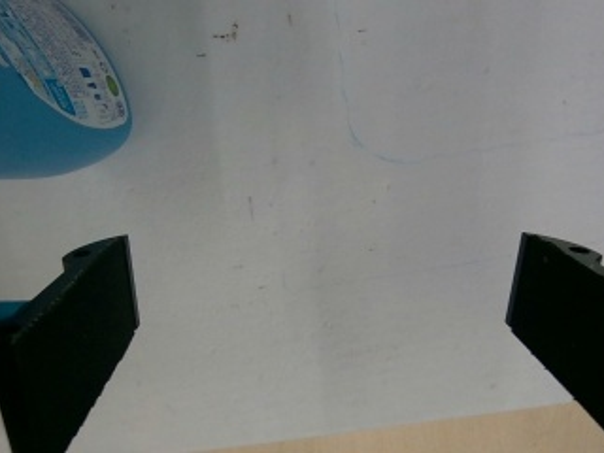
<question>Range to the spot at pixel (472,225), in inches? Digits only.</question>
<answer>10</answer>
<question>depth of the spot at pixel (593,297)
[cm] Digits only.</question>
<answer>8</answer>
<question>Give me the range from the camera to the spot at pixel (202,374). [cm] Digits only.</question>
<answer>28</answer>
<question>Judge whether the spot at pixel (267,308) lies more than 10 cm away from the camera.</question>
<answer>Yep.</answer>
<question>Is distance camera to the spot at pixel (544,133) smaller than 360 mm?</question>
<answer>Yep.</answer>
